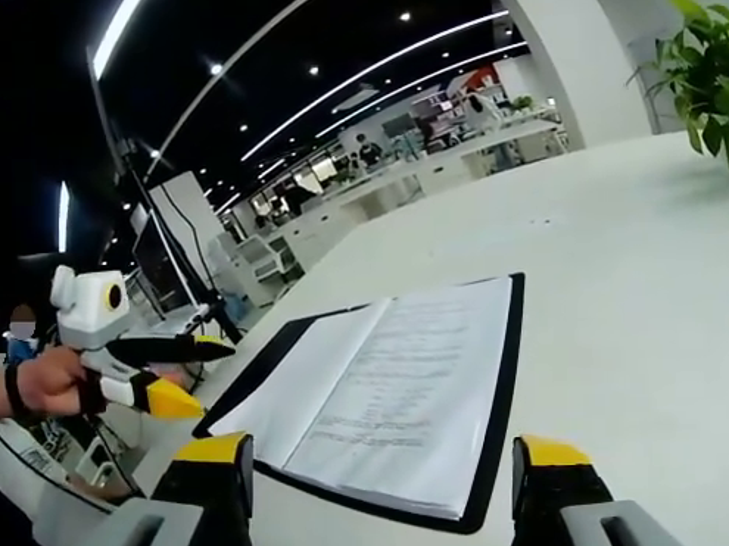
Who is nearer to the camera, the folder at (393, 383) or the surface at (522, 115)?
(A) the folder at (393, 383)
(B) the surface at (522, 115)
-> (A)
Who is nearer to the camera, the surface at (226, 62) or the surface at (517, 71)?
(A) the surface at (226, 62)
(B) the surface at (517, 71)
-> (A)
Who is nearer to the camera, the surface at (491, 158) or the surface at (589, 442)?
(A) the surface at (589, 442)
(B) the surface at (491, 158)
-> (A)
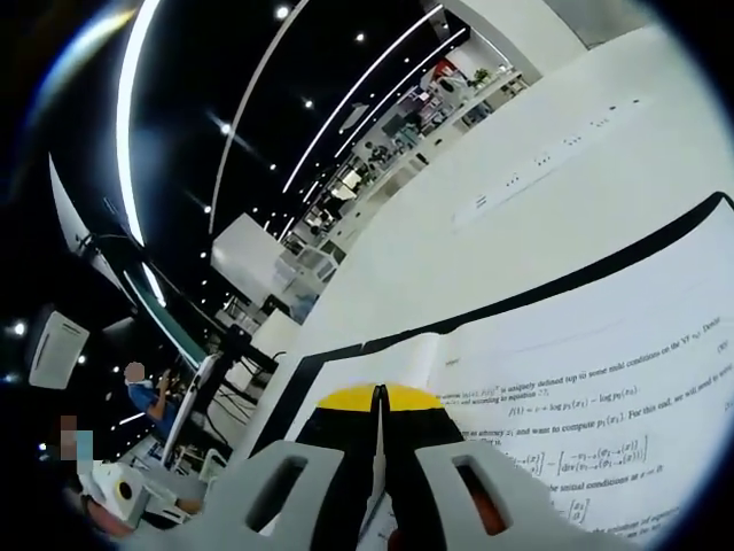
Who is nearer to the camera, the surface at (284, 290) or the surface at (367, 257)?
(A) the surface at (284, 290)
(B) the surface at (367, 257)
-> (B)
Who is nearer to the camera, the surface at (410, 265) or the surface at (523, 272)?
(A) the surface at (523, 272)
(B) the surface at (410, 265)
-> (A)
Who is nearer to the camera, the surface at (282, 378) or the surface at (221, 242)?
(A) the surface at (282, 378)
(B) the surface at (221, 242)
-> (A)
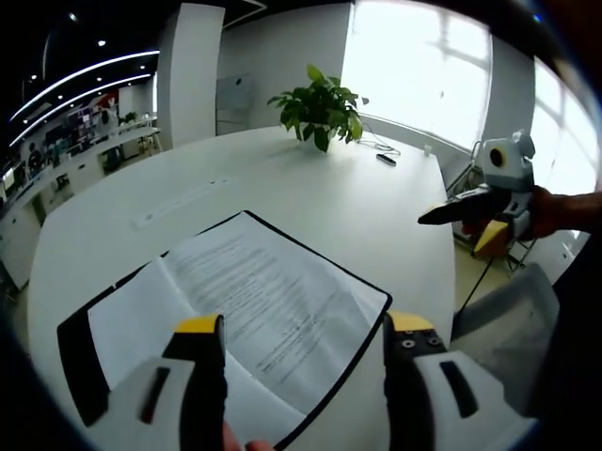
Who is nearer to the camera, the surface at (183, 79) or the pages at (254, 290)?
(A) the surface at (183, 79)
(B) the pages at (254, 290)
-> (B)
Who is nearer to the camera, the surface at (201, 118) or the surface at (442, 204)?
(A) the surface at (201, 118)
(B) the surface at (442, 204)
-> (B)
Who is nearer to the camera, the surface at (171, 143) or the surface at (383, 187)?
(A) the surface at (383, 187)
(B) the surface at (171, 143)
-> (A)
